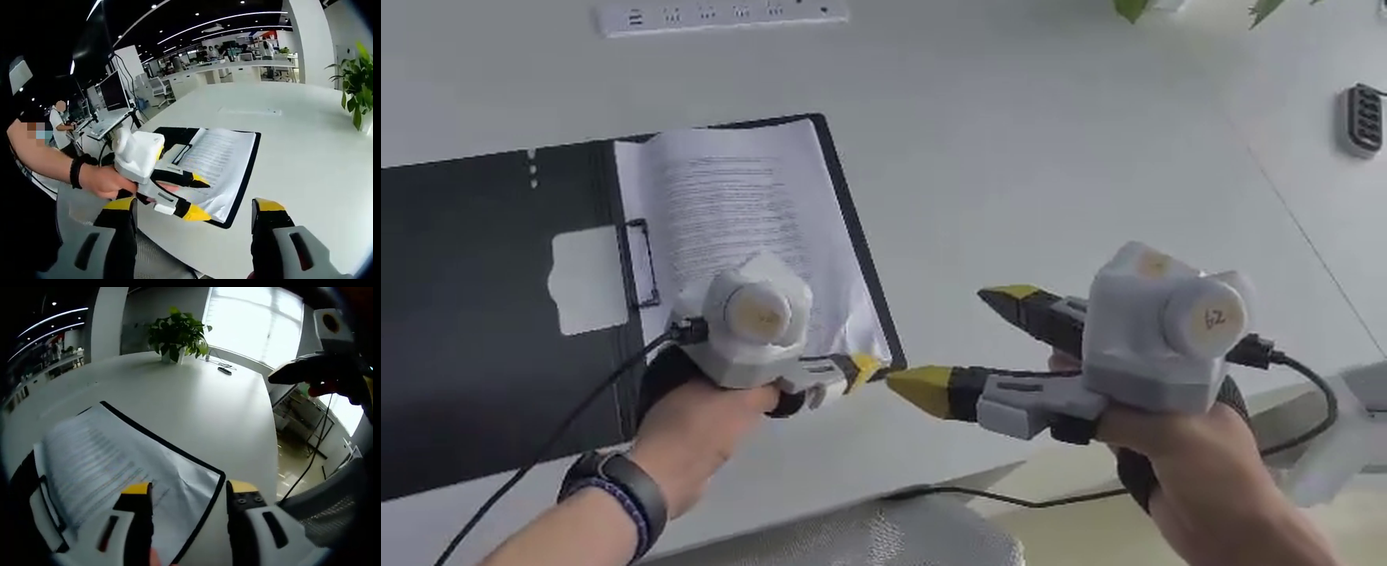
The vector from the page at (221, 159) to the surface at (124, 74) has a length of 14.9 ft.
Of the surface at (250, 38) and the page at (221, 159), the camera is farther from the surface at (250, 38).
Relative to the camera, the surface at (208, 166) sits at a depth of 1.1 ft.
The segment joining the surface at (250, 38) and the surface at (171, 46) has a length of 10.7 ft.
The depth of the surface at (171, 46) is 15.5 ft.
